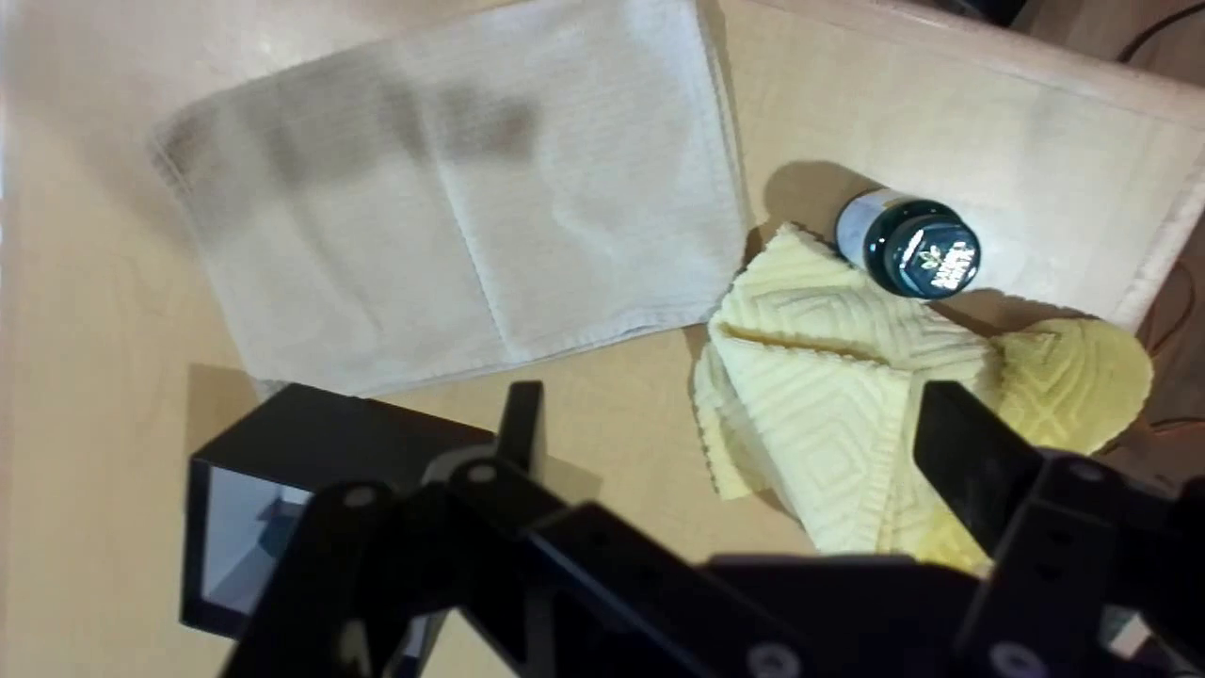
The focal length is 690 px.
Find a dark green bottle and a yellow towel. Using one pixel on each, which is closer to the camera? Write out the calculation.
Dark green bottle: pixel (906, 238), depth ≈ 32.5 cm
Yellow towel: pixel (826, 351), depth ≈ 39.4 cm
Compare the depths: 32.5 < 39.4
Closer: dark green bottle
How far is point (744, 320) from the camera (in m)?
0.405
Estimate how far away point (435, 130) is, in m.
0.425
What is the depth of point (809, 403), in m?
0.379
